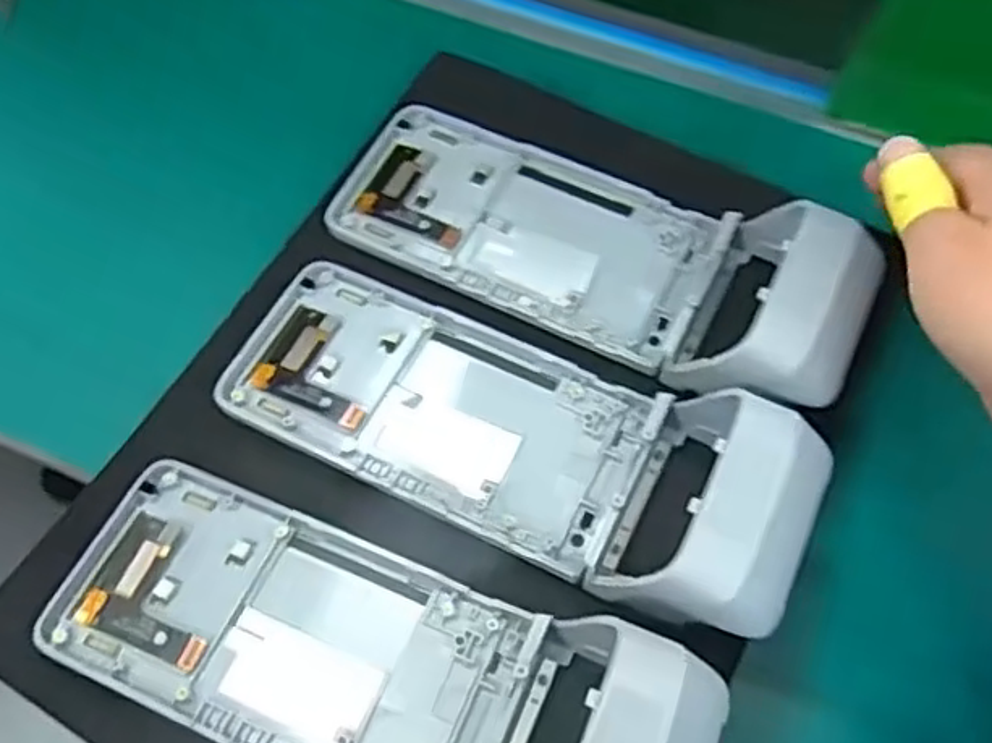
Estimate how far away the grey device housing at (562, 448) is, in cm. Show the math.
Endpoints: (234, 359), (809, 536)
Actual size ≈ 22.5 cm
Size in pixels = √((809 − 234)² + (536 − 359)²) = 602 px
Focal length ≈ 920 px
Depth = focal length × actual size ÷ size in pixels = 920 × 22.5 ÷ 602 = 34.4 cm
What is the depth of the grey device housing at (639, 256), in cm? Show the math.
Endpoints: (331, 199), (863, 330)
Actual size ≈ 23.0 cm
Size in pixels = √((863 − 331)² + (330 − 199)²) = 548 px
Depth = focal length × actual size ÷ size in pixels = 920 × 23.0 ÷ 548 = 38.6 cm
